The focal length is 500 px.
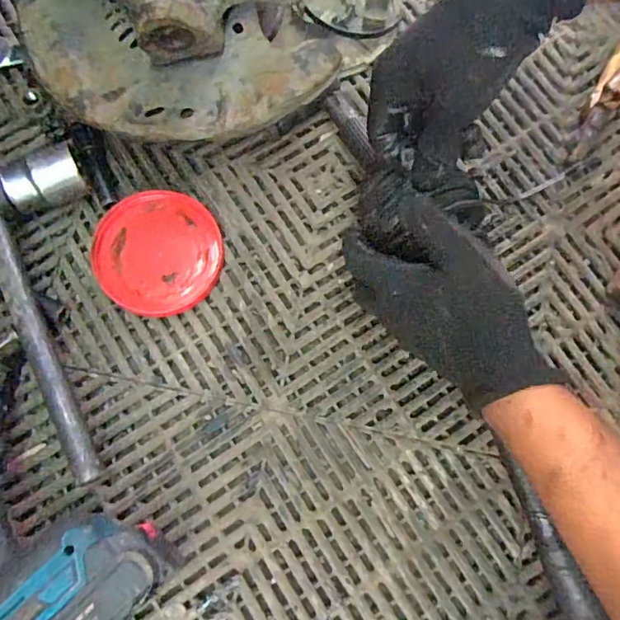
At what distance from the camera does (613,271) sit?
1.386 ft

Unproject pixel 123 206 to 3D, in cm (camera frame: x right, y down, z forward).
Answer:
(-15.3, -8.5, 41.0)

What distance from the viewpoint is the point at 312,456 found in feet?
1.272

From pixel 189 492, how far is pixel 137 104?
0.287 meters

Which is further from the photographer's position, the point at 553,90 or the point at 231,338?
the point at 553,90

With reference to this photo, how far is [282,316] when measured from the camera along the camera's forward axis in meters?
0.411

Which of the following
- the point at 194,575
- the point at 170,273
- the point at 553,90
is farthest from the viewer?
the point at 553,90

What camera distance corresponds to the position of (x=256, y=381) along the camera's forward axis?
40.0 cm

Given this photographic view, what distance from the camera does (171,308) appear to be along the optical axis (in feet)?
1.307

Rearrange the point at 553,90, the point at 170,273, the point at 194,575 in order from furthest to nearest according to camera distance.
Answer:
the point at 553,90, the point at 170,273, the point at 194,575

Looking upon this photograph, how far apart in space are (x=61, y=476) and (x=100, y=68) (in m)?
0.301

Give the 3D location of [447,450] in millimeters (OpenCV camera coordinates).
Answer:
(107, 109, 391)

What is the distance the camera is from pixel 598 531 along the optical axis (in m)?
0.231

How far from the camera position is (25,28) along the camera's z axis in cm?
37.6

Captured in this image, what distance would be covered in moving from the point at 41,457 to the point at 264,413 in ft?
0.552

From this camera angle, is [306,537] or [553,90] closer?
[306,537]

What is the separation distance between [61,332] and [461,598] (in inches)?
14.32

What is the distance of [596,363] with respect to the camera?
41.3 centimetres

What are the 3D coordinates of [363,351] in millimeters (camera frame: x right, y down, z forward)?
(43, 34, 407)

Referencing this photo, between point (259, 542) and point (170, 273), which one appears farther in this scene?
point (170, 273)

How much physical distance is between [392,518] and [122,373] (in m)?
0.235

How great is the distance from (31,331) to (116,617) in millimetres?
197

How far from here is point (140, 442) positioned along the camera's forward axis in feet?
1.251
